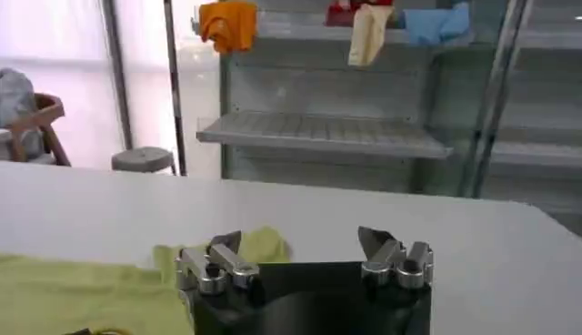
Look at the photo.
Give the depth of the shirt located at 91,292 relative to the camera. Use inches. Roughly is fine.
Around 11 inches

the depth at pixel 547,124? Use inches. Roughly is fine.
Around 51 inches

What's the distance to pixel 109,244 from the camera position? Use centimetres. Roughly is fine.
Around 36 centimetres

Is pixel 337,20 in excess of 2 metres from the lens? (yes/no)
No

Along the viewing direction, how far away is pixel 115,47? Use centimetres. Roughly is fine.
Around 161 centimetres

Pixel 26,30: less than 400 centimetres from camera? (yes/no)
Yes

